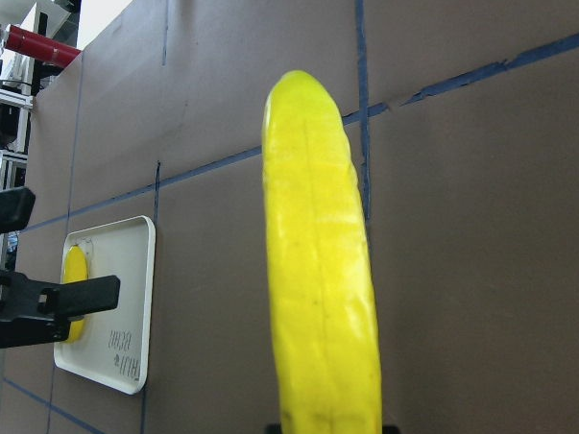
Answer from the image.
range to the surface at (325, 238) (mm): 128
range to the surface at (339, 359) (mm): 118
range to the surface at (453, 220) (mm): 345
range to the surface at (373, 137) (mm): 410
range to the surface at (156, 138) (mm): 726
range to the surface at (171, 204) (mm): 663
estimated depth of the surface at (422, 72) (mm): 382
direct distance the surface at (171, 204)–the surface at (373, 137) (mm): 362
